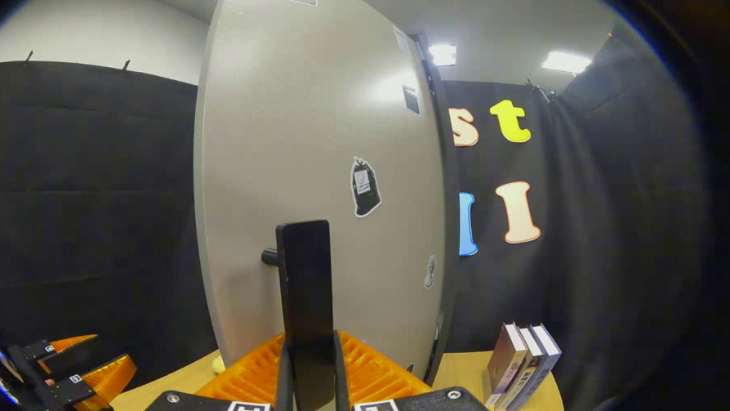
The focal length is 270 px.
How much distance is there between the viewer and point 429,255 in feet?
1.17

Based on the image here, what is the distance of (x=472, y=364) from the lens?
26.62 inches

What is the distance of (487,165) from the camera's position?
110.1 centimetres

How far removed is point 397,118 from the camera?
11.48 inches

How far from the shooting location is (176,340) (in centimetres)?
82.6

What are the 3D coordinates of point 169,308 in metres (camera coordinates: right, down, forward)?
(-0.850, 0.529, 0.842)

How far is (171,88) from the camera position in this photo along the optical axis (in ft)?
3.10

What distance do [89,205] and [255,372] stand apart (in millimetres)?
1122

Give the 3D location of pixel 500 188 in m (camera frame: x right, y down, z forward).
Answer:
(0.610, -0.090, 1.062)

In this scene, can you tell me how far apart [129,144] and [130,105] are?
0.23 m

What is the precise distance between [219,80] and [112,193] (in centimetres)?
108.2

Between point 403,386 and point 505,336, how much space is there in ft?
2.09

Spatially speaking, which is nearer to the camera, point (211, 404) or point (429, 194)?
point (211, 404)

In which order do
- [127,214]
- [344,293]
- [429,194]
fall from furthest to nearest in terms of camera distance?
1. [127,214]
2. [429,194]
3. [344,293]

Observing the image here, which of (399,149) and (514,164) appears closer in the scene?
(399,149)

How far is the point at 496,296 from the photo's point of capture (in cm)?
94.7

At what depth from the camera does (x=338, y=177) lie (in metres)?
0.20

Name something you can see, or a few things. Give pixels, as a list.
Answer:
- black cloth wall [65,185]
